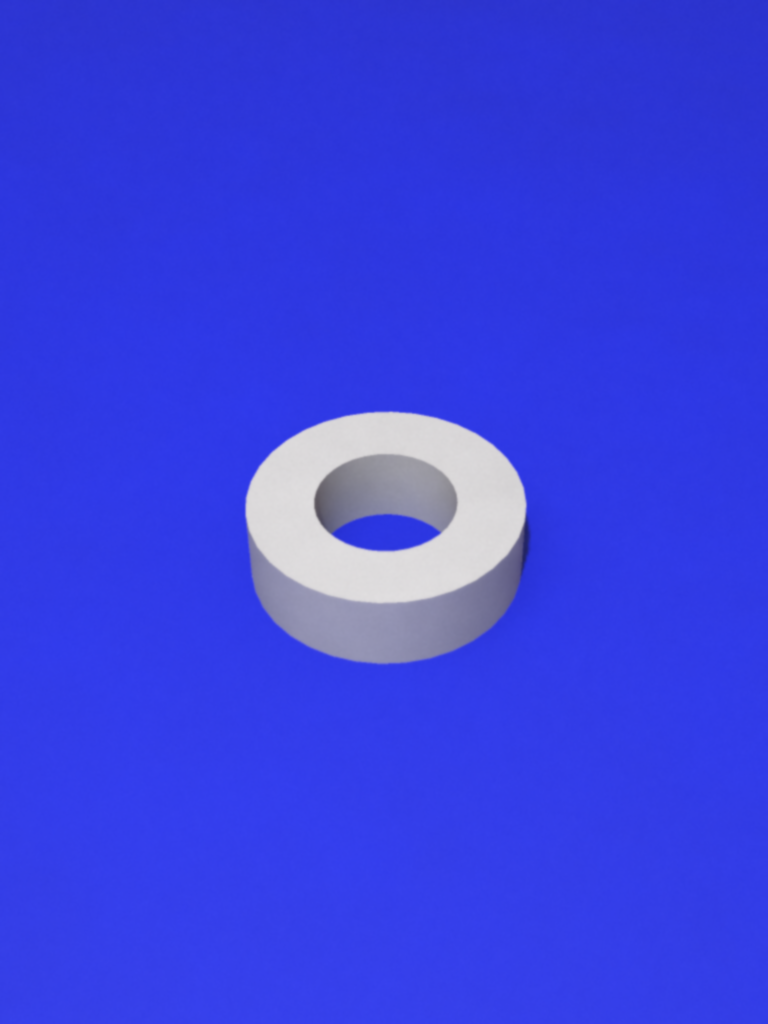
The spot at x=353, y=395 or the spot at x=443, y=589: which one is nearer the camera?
spot at x=443, y=589
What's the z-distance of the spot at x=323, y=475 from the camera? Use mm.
339
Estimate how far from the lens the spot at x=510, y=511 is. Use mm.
330
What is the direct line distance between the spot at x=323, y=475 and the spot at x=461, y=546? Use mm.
38
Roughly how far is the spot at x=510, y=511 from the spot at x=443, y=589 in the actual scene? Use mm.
28
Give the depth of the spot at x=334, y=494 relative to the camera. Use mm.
346
